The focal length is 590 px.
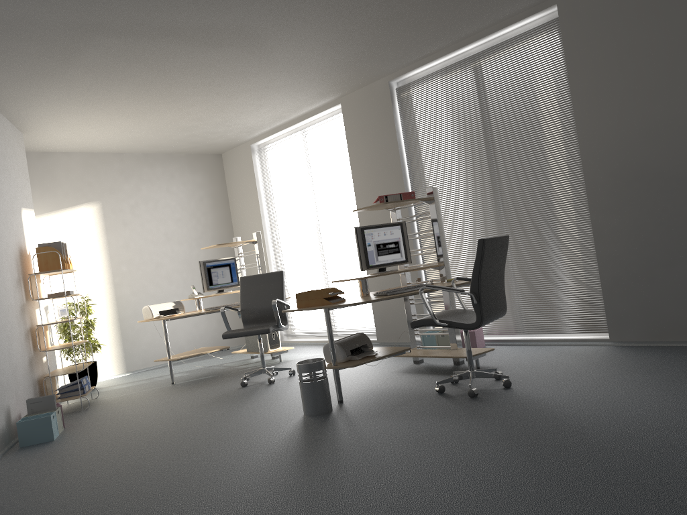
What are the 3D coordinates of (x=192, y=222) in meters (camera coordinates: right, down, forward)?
(-2.22, -0.52, 8.77)

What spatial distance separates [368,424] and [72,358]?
517 centimetres

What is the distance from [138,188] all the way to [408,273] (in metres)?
4.55

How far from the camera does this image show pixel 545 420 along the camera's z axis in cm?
327

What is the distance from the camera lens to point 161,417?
4.88 metres

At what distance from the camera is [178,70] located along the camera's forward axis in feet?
17.8

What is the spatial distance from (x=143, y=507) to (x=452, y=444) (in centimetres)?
157

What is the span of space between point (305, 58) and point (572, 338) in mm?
3554

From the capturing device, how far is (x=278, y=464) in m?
3.21

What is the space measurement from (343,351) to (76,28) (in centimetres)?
305

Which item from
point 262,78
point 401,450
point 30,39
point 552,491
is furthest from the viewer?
point 262,78

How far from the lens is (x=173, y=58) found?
512 cm

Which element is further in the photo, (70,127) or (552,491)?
(70,127)

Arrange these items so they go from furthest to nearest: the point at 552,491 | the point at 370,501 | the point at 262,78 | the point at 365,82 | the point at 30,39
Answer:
1. the point at 365,82
2. the point at 262,78
3. the point at 30,39
4. the point at 370,501
5. the point at 552,491

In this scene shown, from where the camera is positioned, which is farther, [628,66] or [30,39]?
[628,66]

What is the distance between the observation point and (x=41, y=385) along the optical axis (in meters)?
5.85

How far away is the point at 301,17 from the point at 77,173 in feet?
14.6

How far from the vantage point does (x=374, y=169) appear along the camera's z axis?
6.84 metres

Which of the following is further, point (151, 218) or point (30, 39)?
point (151, 218)

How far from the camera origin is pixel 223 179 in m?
9.20

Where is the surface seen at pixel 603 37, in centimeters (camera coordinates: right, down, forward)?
(210, -178, 480)

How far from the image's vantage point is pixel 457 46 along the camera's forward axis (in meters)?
5.83

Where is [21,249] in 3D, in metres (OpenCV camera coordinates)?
(-3.16, -0.08, 5.84)
